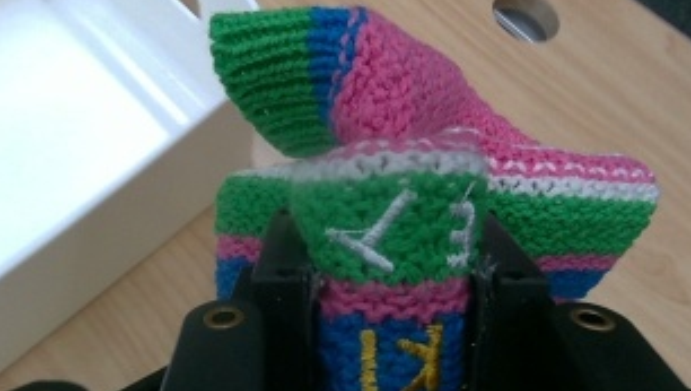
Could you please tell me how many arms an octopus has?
Eight arms
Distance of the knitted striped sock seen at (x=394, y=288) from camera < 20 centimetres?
yes
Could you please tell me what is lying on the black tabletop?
The tabletop is light wood-coloured, not black; a colourful knitted item is on it.
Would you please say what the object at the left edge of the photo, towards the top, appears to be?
It appears to be a white open box or tray.
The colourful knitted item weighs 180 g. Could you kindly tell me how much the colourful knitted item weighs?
180 g
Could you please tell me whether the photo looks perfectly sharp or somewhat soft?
Somewhat soft
